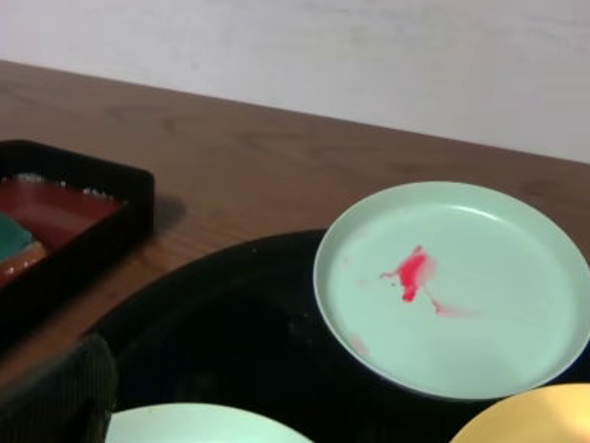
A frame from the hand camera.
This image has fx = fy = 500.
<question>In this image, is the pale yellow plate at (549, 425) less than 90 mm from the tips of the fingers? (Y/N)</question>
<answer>N</answer>
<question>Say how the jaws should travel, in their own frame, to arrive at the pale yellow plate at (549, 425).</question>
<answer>105 mm right, 145 mm down, 107 mm forward</answer>
